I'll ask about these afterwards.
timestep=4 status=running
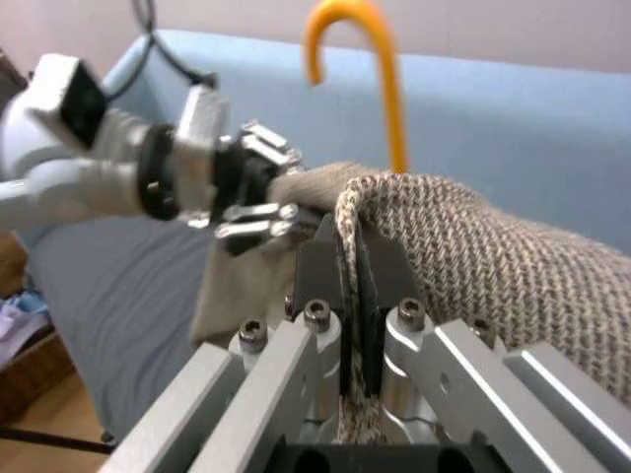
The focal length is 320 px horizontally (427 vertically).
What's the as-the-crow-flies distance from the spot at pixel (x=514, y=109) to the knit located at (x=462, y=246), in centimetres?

50.3 centimeters

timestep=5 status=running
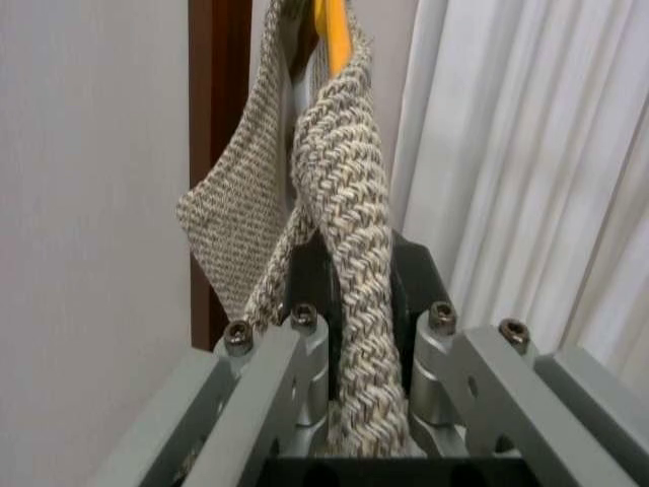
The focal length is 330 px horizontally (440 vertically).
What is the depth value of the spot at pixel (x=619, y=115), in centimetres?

39.0 centimeters

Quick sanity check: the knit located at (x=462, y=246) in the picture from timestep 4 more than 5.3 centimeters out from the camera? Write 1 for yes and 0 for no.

1

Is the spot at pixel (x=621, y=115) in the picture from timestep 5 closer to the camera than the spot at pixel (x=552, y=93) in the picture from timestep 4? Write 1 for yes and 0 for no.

1

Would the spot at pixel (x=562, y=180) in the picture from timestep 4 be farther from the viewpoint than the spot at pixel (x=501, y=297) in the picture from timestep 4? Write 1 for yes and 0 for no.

1

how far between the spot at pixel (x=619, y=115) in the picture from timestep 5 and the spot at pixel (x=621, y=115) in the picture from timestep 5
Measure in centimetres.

0.2 centimeters

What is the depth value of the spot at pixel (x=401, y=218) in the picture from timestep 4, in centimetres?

13.3 centimeters

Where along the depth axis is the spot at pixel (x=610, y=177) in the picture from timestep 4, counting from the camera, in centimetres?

45.7 centimeters

